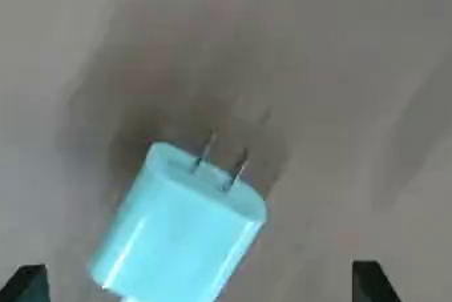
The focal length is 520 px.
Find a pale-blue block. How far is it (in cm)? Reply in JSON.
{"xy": [182, 233], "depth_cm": 15.8}
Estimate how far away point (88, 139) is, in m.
0.178
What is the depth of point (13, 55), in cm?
17.0
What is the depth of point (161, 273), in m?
0.161
